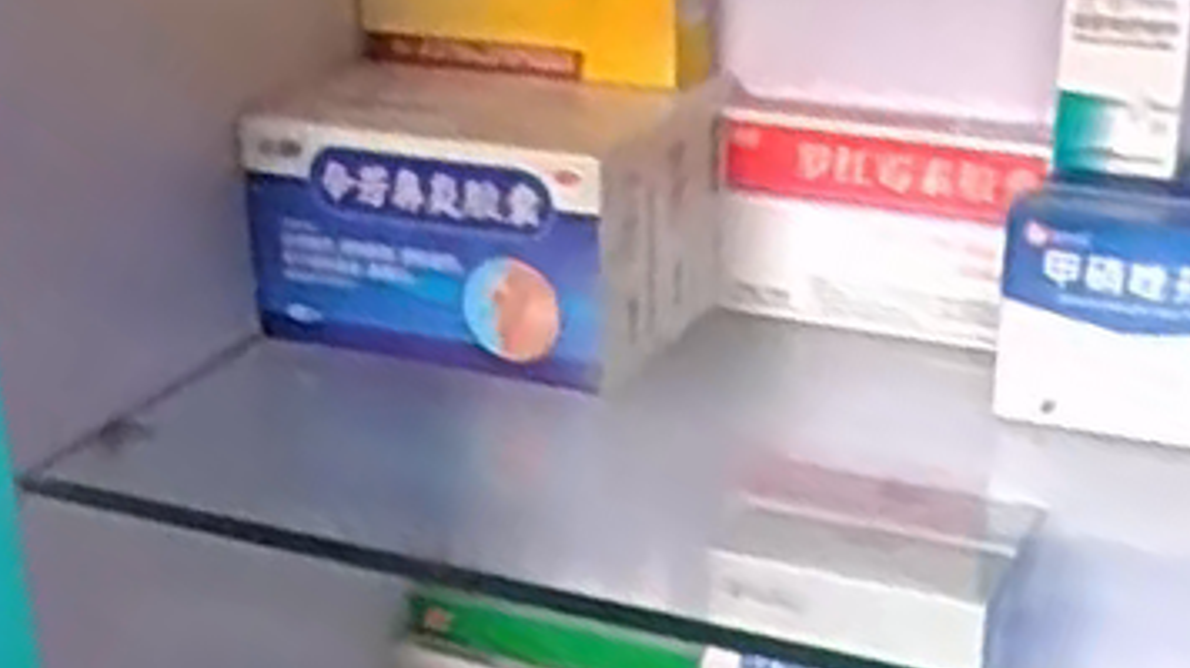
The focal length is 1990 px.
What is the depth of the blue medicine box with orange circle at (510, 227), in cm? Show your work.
Endpoints: (244, 211), (721, 240)
Physical span ~ 16.7 cm
Span in pixels = sqrt((721 - 244)**2 + (240 - 211)**2) = 478 px
Distance from the camera = focal length * physical span / span in pixels = 1990 * 16.7 / 478 = 69.5 cm
